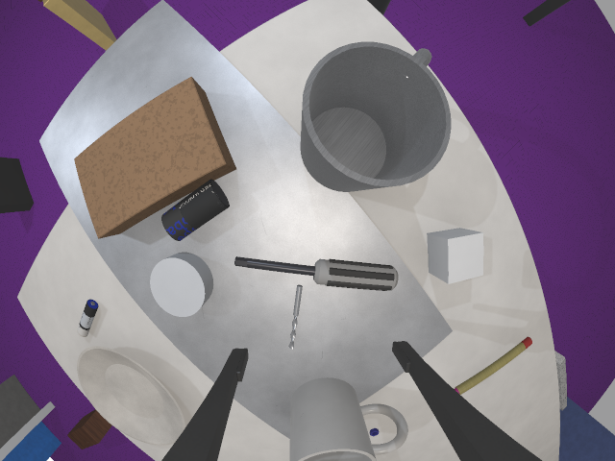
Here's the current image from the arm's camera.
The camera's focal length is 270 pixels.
- the battery seen at (195, 210) horizontal side vs hand: Left
- the drill bit seen at (295, 314) sideways correction: Left: 1 centimeter
- vertical aim offset for the mug seen at (373, 118), gripper frame: Up: 13 centimeters
